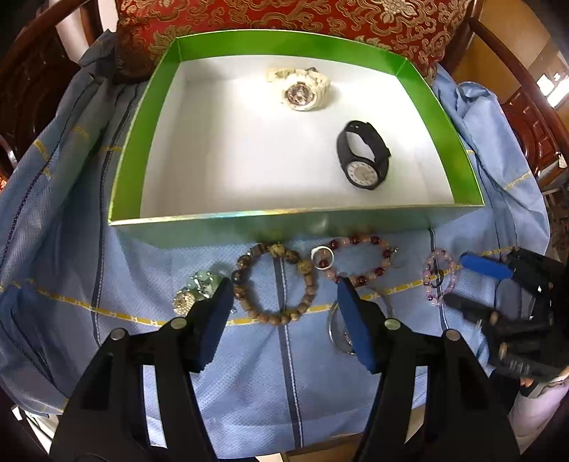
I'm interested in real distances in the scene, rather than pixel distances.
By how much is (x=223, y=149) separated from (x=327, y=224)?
0.121 meters

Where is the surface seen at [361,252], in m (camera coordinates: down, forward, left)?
(0.023, 0.179, -0.067)

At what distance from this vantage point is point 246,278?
16.1 centimetres

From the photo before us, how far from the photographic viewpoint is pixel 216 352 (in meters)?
0.137

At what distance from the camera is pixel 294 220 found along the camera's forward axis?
117 millimetres

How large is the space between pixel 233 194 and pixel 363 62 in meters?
0.222

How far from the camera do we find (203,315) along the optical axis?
0.266ft

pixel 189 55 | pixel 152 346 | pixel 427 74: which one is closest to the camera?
pixel 152 346

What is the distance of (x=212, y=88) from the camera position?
0.208 meters

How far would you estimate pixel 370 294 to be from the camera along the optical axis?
6.67 inches

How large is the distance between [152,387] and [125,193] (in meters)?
0.148

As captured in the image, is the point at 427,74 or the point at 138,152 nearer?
the point at 138,152

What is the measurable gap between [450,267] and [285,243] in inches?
7.21

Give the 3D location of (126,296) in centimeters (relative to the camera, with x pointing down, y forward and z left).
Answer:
(5.7, 13.7, 12.9)

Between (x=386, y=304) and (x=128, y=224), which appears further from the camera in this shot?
(x=386, y=304)

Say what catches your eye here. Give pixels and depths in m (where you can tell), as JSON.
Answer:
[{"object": "black watch", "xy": [362, 160], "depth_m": 0.165}, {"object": "red bead bracelet", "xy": [355, 259]}, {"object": "cream watch", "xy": [301, 89], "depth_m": 0.187}, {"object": "metal hoop", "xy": [338, 330]}, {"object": "red cushion", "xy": [284, 17]}, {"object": "blue cloth", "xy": [248, 372], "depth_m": 0.135}]

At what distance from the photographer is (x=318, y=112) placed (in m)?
0.215

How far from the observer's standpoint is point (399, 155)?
21.2 cm
